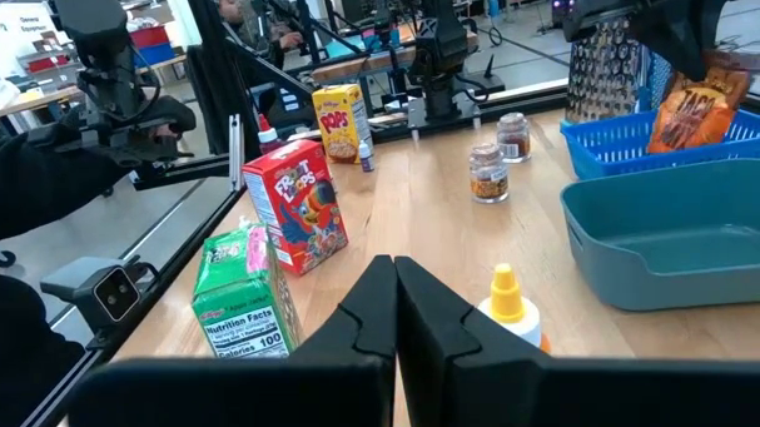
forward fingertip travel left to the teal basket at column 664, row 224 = 21.4 cm.
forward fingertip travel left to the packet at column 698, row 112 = 27.8 cm.
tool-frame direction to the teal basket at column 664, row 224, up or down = Down.
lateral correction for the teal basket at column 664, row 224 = Right.
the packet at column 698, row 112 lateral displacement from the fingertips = Right 29.8 cm.
